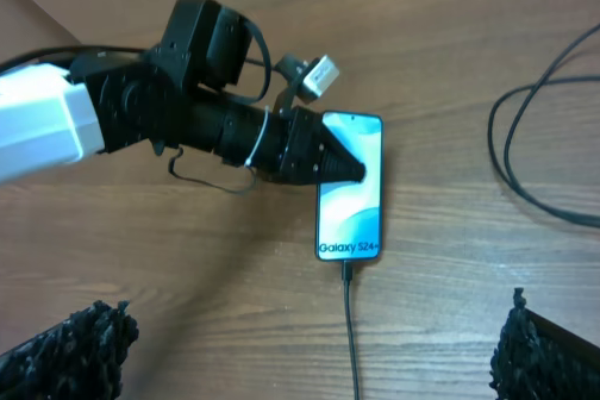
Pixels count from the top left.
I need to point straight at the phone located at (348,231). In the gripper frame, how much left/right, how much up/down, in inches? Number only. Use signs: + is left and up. -1.3, -5.8
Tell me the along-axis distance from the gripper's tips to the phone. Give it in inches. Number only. 11.3
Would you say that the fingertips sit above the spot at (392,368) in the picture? yes
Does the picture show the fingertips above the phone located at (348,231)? no
